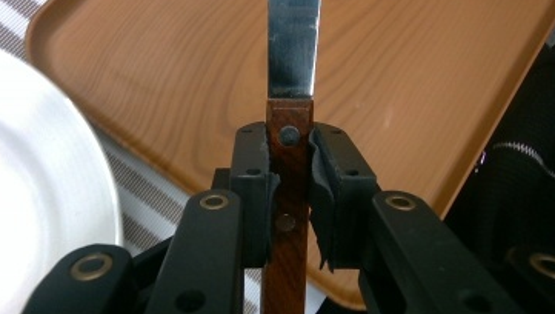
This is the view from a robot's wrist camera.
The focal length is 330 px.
How far does the spot at (378, 110) lie from the point of view of this shot? Report lengths in m. Tell me briefly.
Its depth is about 0.231 m.
Camera distance of the blade seen at (294, 39)? Report lengths in m. Tell me briefly.
Its depth is about 0.092 m.
I'd like to know the distance between the spot at (531, 17) and the blade seen at (294, 39). Report lengths in m. Tell me briefly.
Roughly 0.277 m.
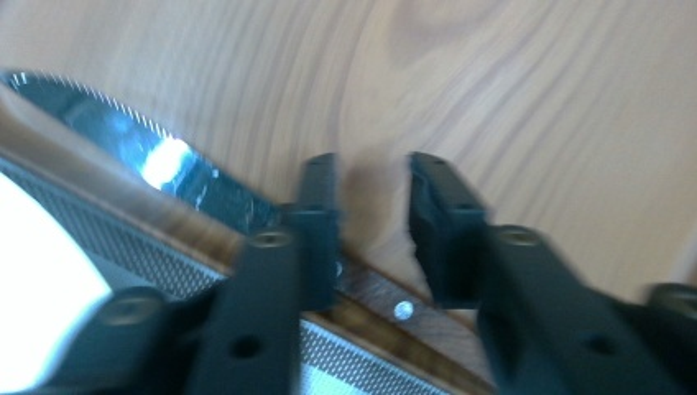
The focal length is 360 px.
How far does the serrated blade seen at (155, 152) lie from the point of view of this shot? Report lengths in m. Tell me briefly.
Its depth is about 0.114 m.
Camera distance of the spot at (354, 374)? Report lengths in m. Tell me briefly.
Its depth is about 0.123 m.
I'd like to know the distance between the spot at (551, 250) and the serrated blade seen at (155, 152). Report lengths in m. Tell me briefly.
Roughly 0.114 m.
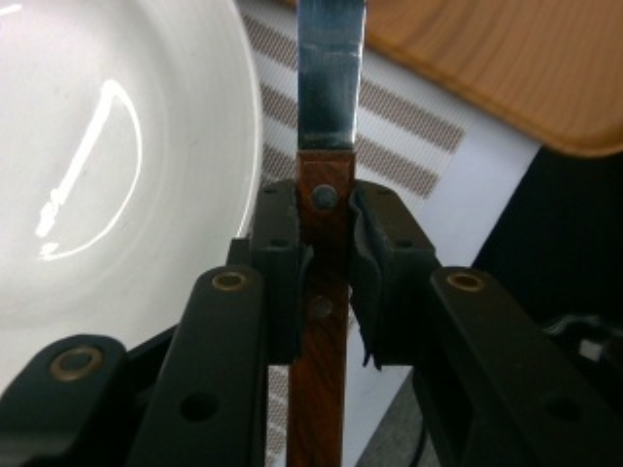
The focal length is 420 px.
How far does the blade seen at (329, 74) lie from the point of view of this shot? Report lengths in m. Tell me briefly.
Its depth is about 0.092 m.
Camera distance of the plate seen at (57, 176)? Report lengths in m. Tell me briefly.
Its depth is about 0.182 m.
I'd like to know the distance between the spot at (127, 41) and the plate seen at (57, 176). Report lengths in m. Tell me briefly.
Roughly 0.066 m.
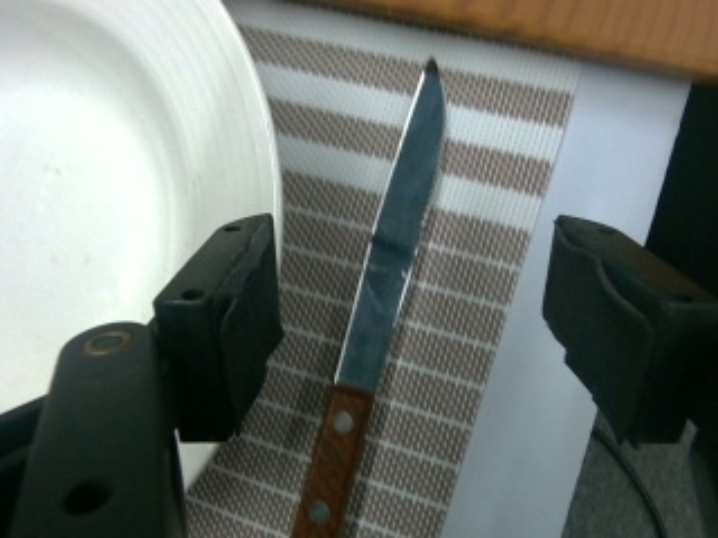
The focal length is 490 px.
How far does the blade seen at (398, 249) lie from the point of view of this shot? Report lengths in m. Tell me briefly.
Its depth is about 0.154 m.
Camera distance of the spot at (369, 158)? Report lengths in m. Tell me briefly.
Its depth is about 0.159 m.
I'd like to know the distance between the spot at (519, 429) and the blade seen at (398, 249). Report lengths in m. Tell me briefly.
Roughly 0.067 m.
